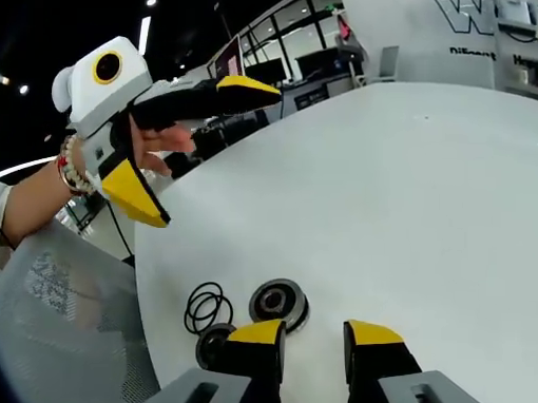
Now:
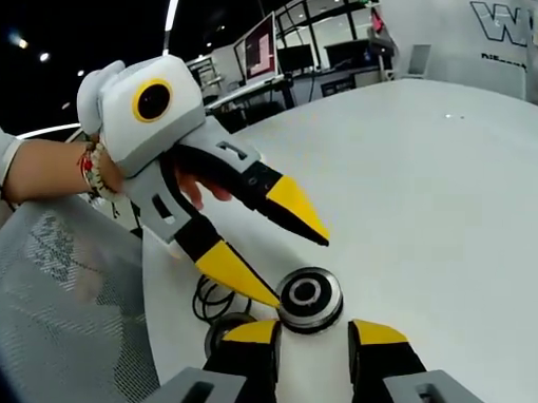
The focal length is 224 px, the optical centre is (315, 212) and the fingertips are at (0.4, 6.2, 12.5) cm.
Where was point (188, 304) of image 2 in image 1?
[180, 320]
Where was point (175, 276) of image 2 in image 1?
[167, 298]
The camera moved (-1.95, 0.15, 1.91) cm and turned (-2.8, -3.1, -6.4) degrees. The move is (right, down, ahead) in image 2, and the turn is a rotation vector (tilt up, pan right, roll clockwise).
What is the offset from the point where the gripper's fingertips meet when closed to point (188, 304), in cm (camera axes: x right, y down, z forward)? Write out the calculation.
Match in image 1: (180, 320)
Lens distortion: too large to triangulate
Depth ≈ 15.7 cm
Right of the camera ≈ -10.8 cm
Down from the camera ≈ 7.8 cm
Offset = (right, down, depth) - fingertips = (-10.8, 7.8, 15.7) - (0.4, 6.2, 12.5) = (-11.2, 1.6, 3.2) cm
Would closing now pinch that exact spot? no
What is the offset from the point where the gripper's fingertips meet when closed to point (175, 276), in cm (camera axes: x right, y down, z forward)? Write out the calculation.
Match in image 1: (167, 298)
Lens distortion: too large to triangulate
Depth ≈ 18.5 cm
Right of the camera ≈ -13.9 cm
Down from the camera ≈ 6.4 cm
Offset = (right, down, depth) - fingertips = (-13.9, 6.4, 18.5) - (0.4, 6.2, 12.5) = (-14.3, 0.2, 6.0) cm
Would closing now pinch that exact spot? no
